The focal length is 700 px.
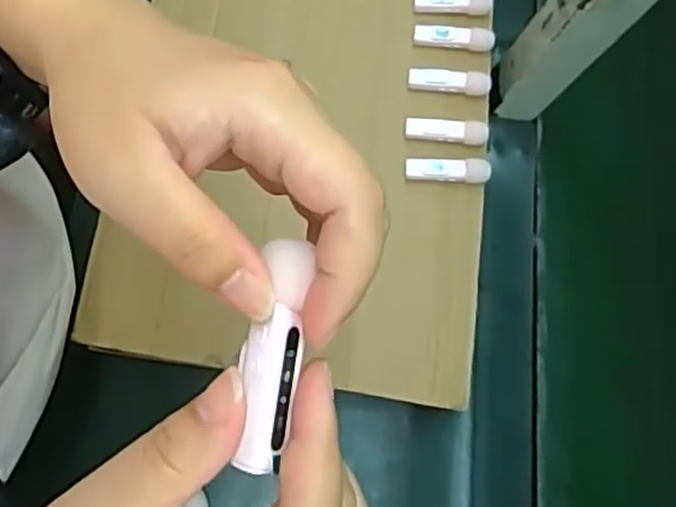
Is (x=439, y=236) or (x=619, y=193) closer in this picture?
(x=439, y=236)

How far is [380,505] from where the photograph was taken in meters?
0.60

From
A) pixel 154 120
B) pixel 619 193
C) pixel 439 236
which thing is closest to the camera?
pixel 154 120

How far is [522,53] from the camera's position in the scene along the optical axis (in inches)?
22.53

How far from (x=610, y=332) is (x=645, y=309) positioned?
1.66 inches

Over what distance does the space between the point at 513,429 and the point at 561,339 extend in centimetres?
18.4

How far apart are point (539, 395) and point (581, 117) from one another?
0.28 meters

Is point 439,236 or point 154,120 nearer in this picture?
point 154,120

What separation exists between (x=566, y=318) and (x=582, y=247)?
0.241 ft

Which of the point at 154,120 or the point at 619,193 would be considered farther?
the point at 619,193

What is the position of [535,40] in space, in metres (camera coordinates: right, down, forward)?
(0.152, -0.168, 0.554)

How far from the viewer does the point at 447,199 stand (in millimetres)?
573

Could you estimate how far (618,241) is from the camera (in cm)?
78.1

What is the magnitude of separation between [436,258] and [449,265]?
1.1 centimetres

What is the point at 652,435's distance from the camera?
78.8 cm

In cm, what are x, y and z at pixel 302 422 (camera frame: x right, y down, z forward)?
(-1.1, 4.4, 20.2)

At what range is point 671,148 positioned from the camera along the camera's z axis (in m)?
0.77

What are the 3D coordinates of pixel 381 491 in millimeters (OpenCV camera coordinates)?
(29, 180, 602)

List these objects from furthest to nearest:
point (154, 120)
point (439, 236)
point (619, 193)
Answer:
point (619, 193) → point (439, 236) → point (154, 120)

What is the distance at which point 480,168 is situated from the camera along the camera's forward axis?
56.7 centimetres

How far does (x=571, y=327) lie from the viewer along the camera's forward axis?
0.78 metres

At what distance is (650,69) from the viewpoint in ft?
2.39

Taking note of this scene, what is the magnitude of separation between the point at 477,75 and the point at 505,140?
0.09m
